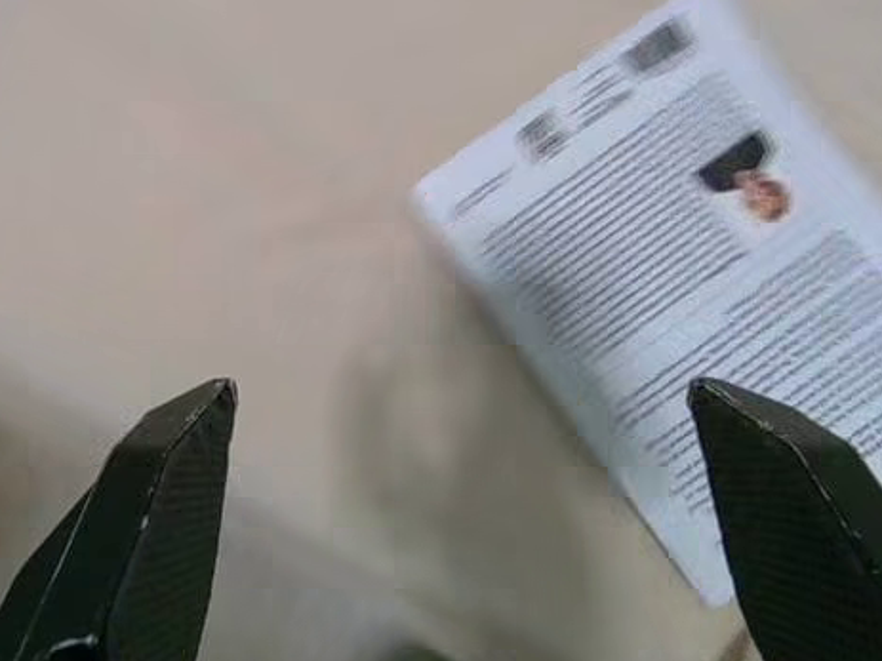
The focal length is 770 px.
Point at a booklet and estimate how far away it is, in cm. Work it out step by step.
Position in the image: (658, 227)
Endpoints: (566, 409), (869, 185)
Size in the image = √((869 - 566)² + (409 - 185)²) = 377 px
Physical size ≈ 12.1 cm
Depth = focal length · physical size / size in the image = 770 · 12.1 / 377 = 24.7 cm
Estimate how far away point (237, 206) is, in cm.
26.4
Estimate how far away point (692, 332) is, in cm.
23.1
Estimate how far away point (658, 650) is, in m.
0.22
